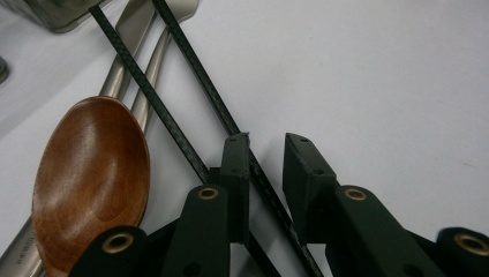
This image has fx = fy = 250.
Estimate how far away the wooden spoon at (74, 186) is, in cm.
9.3
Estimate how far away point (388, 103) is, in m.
0.137
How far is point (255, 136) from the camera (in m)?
0.126
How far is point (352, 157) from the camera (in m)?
0.122
